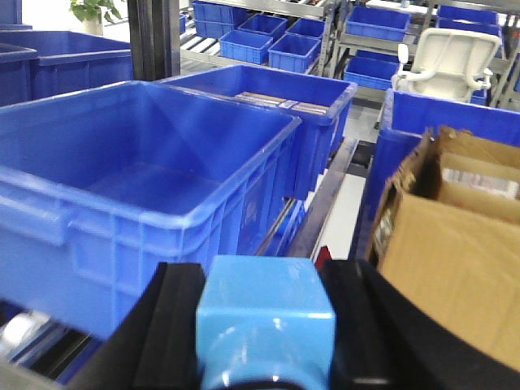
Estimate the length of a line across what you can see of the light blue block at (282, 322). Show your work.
True size ≈ 3.0 cm
Edges: (196, 322), (335, 322)
Size in the image = 335 − 196 = 139 px
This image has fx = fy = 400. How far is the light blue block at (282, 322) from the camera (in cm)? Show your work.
Distance from the camera = focal length × true size ÷ size in the image = 400 × 3.0 ÷ 139 = 8.6 cm
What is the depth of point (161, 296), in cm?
9.7
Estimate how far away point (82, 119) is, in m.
0.612
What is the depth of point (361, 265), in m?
0.110
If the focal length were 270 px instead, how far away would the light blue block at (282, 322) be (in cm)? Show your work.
Distance from the camera = focal length × true size ÷ size in the image = 270 × 3.0 ÷ 139 = 5.8 cm
